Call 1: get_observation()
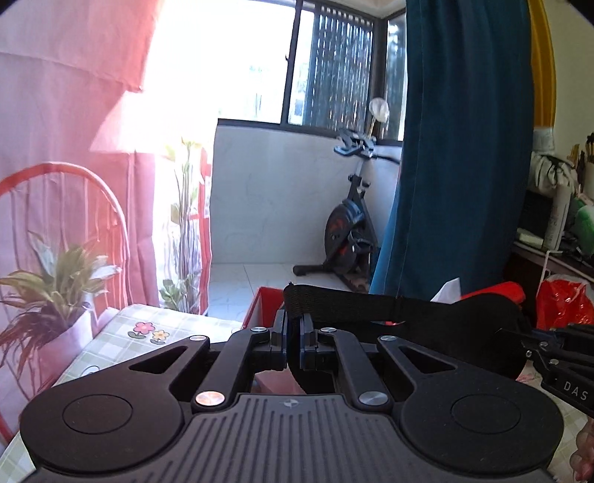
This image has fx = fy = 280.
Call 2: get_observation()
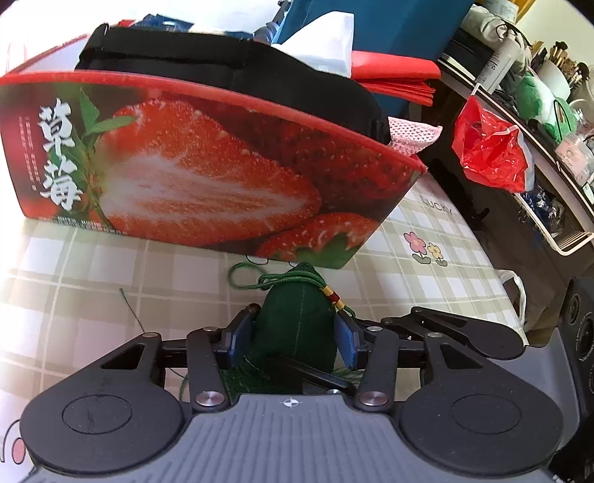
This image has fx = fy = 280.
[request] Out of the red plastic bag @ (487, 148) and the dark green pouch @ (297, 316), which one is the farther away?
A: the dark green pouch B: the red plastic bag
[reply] B
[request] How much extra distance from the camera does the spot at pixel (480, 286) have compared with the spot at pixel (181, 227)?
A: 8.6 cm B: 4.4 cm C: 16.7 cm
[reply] C
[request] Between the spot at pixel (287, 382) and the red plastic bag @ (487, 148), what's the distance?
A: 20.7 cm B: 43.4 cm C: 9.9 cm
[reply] B
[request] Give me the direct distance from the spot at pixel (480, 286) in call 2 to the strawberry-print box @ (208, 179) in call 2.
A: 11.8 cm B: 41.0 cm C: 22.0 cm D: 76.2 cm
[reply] B
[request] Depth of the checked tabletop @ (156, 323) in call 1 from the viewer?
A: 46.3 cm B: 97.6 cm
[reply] A
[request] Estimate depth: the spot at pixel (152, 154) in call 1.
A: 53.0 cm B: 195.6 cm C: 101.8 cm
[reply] A
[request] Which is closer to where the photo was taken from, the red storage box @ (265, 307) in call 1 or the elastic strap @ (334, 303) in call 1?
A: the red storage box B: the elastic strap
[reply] B
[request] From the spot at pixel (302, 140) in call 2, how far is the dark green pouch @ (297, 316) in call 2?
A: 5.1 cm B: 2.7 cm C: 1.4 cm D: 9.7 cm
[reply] D
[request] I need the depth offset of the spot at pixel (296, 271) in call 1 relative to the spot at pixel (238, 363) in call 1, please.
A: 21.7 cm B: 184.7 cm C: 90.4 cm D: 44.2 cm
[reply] B
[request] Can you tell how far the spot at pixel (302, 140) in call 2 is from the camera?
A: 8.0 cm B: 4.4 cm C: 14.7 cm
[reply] C
